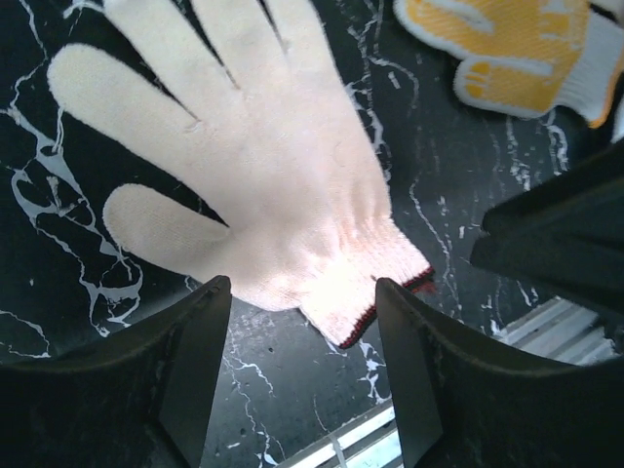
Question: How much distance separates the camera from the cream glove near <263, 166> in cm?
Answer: 19.3 cm

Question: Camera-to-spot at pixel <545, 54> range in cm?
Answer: 25.3 cm

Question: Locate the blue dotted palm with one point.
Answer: blue dotted palm not visible

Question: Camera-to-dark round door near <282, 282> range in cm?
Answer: no dark round door visible

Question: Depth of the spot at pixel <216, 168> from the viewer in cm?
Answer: 18.4 cm

